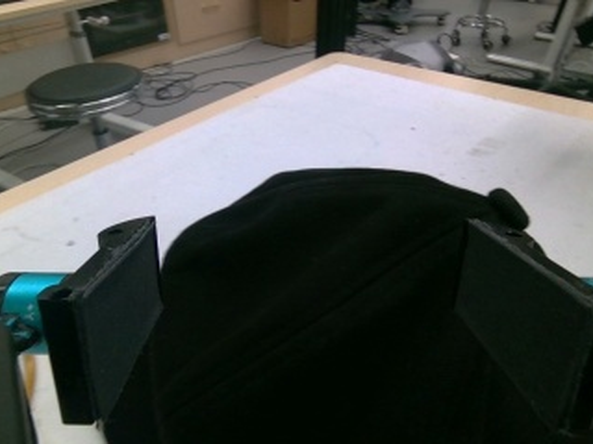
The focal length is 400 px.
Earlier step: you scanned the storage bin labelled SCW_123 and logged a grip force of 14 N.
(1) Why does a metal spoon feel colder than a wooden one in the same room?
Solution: Metal conducts heat away from your hand faster than wood does.
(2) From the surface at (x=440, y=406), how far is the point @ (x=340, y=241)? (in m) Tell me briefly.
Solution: Best guess: 0.072 metres.
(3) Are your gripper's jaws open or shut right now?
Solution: The gripper's jaws are open, with a wide gap between them.
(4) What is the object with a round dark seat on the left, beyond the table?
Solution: It is a stool with a padded round seat and a shiny metal rim.
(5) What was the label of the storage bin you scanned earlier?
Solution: SCW_123
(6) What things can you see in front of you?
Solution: Black fabric item, white-topped table, round stool, cables, cardboard box
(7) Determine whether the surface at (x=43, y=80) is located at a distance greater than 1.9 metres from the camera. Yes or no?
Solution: no
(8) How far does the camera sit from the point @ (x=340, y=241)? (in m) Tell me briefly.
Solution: That's 0.165 metres.
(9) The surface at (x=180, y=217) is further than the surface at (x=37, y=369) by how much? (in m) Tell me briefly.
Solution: 0.118 metres, approximately.
